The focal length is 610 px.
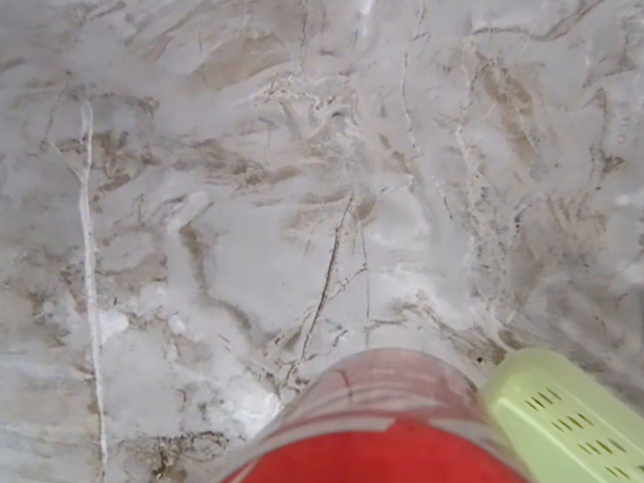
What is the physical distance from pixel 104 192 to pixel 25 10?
0.454 ft

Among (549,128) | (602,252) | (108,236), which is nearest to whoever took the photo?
(602,252)

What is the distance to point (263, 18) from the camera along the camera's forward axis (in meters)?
0.392

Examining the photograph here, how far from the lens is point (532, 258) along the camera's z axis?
0.324 metres

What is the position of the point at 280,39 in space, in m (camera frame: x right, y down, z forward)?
(-0.024, -0.117, 0.386)

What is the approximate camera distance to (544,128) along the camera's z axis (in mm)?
342

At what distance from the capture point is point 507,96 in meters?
0.351

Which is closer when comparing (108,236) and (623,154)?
(623,154)

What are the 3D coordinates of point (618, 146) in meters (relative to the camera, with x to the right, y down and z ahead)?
(0.168, -0.050, 0.332)

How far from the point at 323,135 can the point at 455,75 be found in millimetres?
85

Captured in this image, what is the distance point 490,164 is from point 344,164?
0.276ft

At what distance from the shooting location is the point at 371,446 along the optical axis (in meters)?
0.078

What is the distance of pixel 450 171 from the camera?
0.345 m

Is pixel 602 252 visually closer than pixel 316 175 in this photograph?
Yes

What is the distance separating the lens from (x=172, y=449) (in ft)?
1.090

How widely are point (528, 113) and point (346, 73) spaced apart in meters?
0.110

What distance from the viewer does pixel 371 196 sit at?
349 millimetres

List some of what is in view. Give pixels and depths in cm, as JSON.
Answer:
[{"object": "red can", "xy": [365, 451], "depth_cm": 7.7}]
